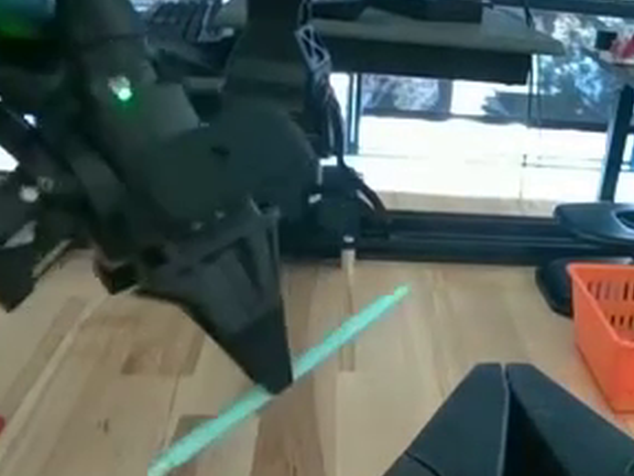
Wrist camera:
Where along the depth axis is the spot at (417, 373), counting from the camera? approx. 44.7 centimeters
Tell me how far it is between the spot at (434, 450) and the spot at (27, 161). approx. 22.0 centimeters
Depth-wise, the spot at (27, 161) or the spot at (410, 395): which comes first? the spot at (27, 161)
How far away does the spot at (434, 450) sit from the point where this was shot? approx. 7.3 centimeters
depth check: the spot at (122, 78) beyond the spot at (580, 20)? nope
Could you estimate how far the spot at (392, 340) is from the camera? approx. 48.4 centimeters
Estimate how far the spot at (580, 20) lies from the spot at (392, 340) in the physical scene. approx. 332.0 centimeters
